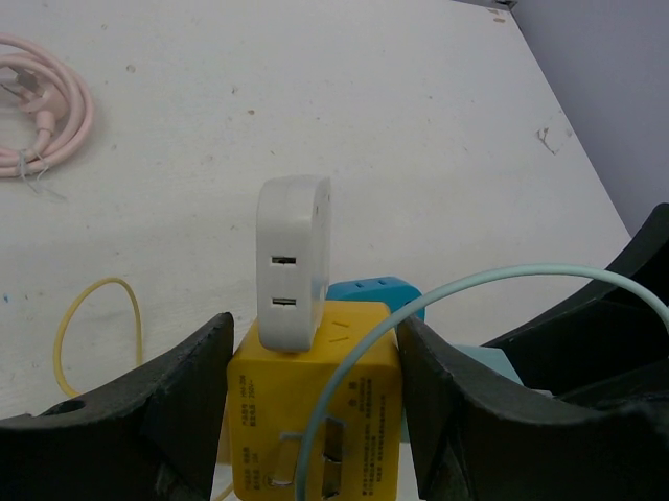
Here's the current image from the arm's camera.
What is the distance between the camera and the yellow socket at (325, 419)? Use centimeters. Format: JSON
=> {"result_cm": 12.7}
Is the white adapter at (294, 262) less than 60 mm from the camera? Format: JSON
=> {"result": false}
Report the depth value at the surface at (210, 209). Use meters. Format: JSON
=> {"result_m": 0.338}
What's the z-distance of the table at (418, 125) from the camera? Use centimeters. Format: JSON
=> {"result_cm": 48.9}
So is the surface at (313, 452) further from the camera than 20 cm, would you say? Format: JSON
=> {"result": false}
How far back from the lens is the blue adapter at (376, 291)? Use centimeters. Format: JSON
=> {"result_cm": 20.1}
